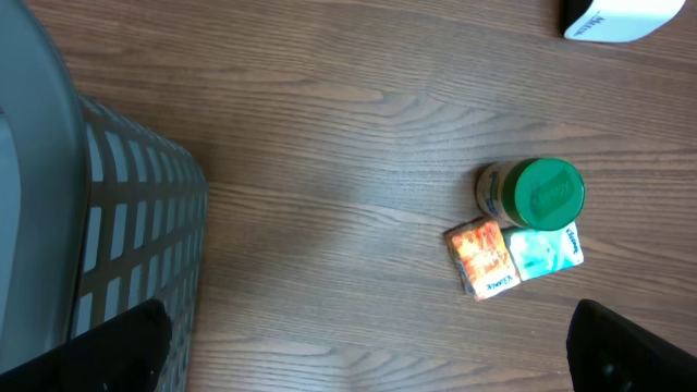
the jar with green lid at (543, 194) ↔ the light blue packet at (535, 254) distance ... 0.090 m
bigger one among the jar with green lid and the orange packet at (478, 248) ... the jar with green lid
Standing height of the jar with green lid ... 0.085 m
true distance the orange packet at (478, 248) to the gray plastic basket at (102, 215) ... 0.322 m
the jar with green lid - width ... 0.059 m
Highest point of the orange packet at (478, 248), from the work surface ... 0.033 m
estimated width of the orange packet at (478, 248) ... 0.054 m
